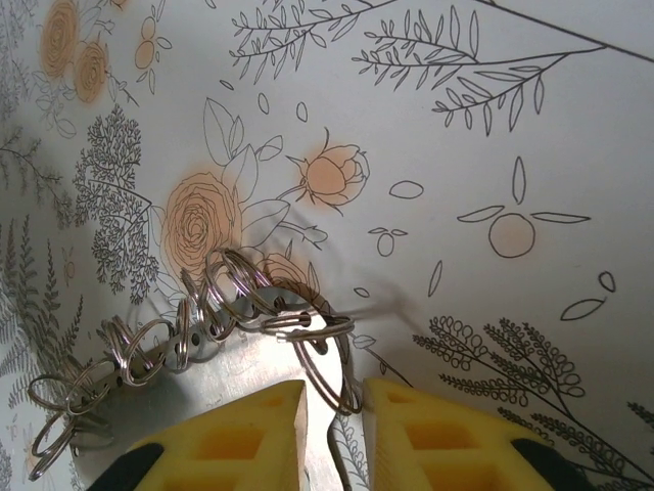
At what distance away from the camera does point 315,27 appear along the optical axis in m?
0.11

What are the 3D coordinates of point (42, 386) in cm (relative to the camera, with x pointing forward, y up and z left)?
(19.7, -7.0, 14.3)

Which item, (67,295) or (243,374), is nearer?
(243,374)

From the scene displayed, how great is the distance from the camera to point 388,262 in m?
0.10

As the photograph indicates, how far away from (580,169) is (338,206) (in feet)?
0.18

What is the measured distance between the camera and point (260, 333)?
0.12m

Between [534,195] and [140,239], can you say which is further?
[140,239]

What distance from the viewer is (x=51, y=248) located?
0.20 m

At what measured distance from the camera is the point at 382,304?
3.84 inches

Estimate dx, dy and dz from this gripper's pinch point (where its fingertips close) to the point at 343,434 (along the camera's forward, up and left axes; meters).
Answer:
(0.009, -0.013, -0.002)

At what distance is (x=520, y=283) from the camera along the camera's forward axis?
0.266 feet

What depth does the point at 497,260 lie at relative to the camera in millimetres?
84

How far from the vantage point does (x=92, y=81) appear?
0.583 feet

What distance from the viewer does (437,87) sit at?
92mm

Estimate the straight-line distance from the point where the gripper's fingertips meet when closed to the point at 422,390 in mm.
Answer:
20

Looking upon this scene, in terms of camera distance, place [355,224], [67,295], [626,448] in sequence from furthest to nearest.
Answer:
[67,295], [355,224], [626,448]

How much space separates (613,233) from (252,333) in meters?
0.09

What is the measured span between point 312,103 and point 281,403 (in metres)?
0.08

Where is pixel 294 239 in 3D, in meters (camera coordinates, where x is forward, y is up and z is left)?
(0.113, 0.001, 0.010)

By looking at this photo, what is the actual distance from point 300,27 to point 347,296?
0.08 metres

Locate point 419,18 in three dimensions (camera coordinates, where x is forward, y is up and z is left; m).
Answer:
(0.094, 0.054, -0.021)

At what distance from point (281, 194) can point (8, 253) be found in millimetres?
201

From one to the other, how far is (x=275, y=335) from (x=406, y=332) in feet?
0.13

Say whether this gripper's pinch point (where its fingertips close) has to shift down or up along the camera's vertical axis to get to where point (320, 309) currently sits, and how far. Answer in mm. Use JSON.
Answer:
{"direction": "up", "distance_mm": 18}

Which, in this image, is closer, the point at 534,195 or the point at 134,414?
the point at 534,195

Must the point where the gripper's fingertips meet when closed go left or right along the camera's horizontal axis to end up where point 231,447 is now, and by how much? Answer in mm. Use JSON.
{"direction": "left", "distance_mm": 19}

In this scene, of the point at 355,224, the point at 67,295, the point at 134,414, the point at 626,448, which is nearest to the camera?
the point at 626,448
